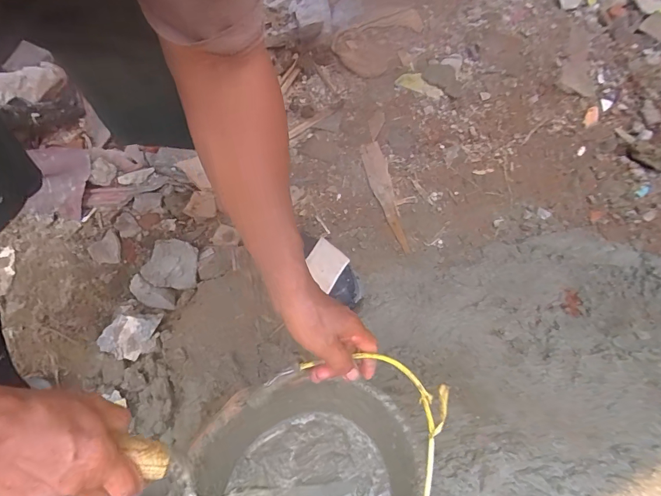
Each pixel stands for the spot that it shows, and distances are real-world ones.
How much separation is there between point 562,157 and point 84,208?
109.6cm

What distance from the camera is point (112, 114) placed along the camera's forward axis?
538 mm

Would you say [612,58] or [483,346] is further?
[612,58]

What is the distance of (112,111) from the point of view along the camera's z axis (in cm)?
53.0

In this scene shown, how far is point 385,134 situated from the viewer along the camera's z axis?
0.93m

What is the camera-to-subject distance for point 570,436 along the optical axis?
617 mm

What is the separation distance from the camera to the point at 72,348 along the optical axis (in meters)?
0.76

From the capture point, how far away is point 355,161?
2.998 ft

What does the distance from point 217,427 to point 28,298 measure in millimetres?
558

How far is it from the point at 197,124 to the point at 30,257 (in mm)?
700

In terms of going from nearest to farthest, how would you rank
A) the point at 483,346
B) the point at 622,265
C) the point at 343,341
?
the point at 343,341 → the point at 483,346 → the point at 622,265

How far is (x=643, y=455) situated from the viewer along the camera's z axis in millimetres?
598

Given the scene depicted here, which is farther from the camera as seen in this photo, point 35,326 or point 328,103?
point 328,103

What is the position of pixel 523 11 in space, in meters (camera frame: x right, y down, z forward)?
(0.545, -0.668, 1.109)

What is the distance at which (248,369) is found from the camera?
0.68 m

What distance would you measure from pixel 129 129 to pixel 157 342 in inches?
16.45

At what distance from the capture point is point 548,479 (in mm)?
587

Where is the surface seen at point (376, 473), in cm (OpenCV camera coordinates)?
(6.0, 29.7, 51.3)

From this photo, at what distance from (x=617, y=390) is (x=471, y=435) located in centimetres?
26.8

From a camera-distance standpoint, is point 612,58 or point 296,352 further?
point 612,58

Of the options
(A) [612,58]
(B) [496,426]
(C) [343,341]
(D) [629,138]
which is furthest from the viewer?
(A) [612,58]

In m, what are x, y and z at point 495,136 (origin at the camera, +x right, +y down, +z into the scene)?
(0.401, -0.271, 0.959)

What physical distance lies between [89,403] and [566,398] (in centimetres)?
69.4
